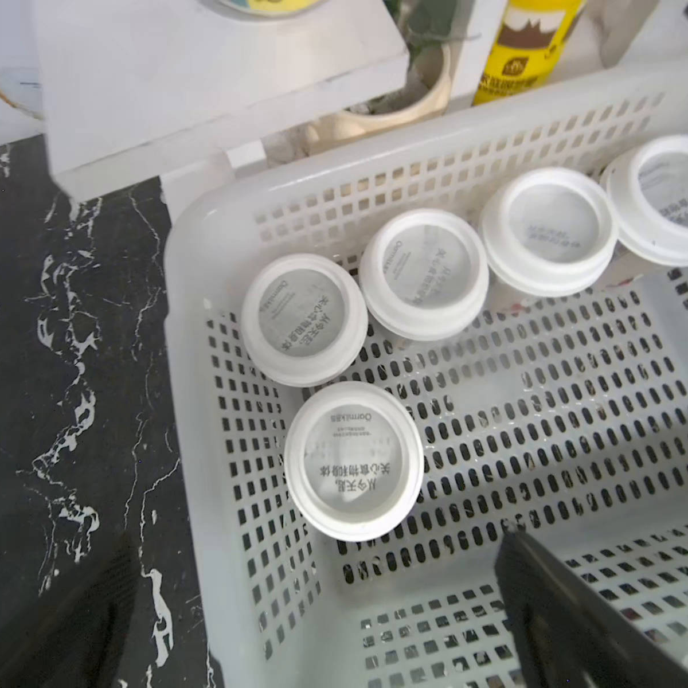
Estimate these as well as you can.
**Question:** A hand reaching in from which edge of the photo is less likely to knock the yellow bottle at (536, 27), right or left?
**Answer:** left

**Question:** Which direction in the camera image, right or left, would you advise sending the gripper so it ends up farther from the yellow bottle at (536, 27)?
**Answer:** left

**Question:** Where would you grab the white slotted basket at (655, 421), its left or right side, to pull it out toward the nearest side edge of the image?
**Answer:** right

